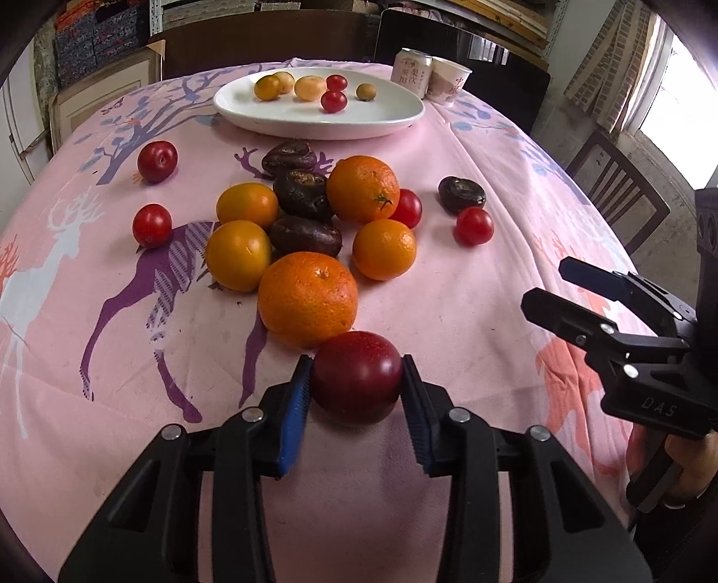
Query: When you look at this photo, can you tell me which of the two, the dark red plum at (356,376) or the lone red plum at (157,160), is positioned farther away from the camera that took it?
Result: lone red plum
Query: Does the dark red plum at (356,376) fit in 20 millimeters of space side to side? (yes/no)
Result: no
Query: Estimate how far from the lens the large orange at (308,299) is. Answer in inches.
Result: 4.4
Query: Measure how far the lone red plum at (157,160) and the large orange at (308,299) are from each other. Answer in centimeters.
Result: 19.4
